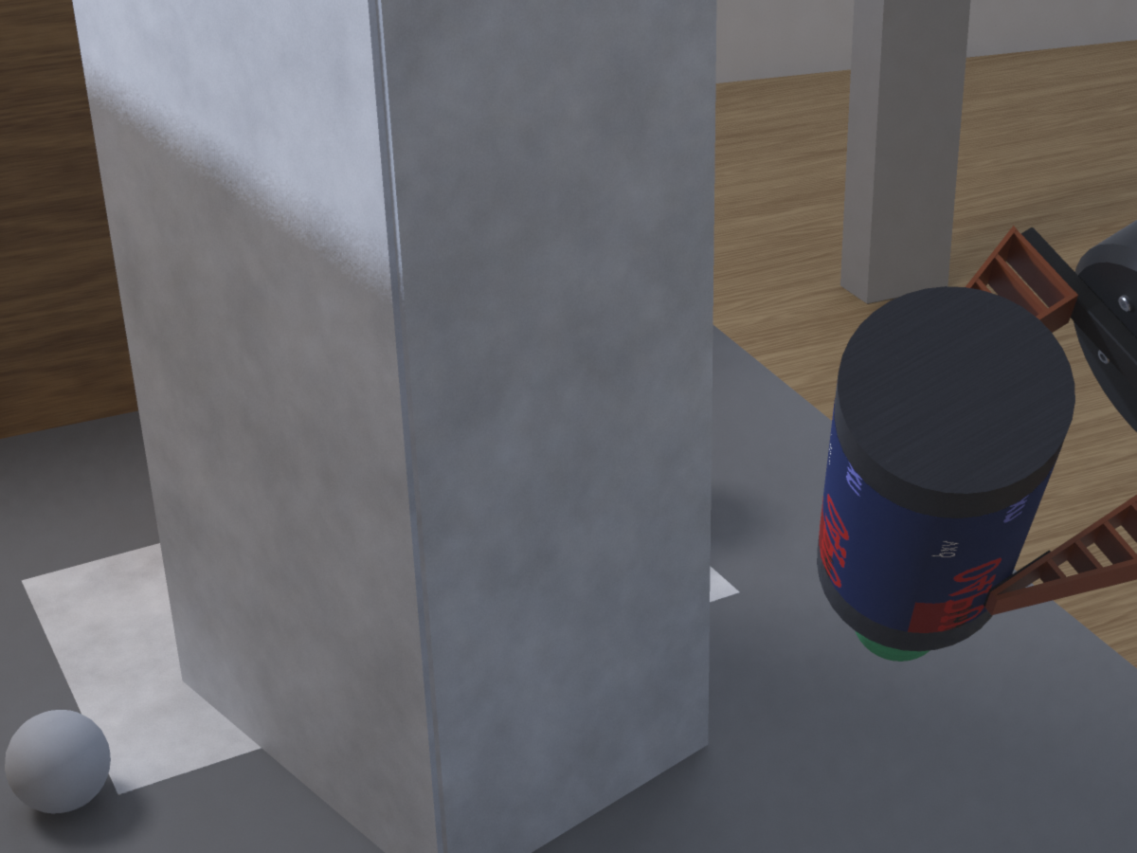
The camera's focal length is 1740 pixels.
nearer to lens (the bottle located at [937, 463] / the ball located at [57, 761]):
the bottle
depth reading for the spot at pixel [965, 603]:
48.8 centimetres
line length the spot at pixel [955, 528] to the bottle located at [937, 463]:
2.3 centimetres
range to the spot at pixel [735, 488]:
127.6 centimetres
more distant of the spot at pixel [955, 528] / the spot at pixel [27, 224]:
the spot at pixel [27, 224]
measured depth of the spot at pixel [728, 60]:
467.2 centimetres
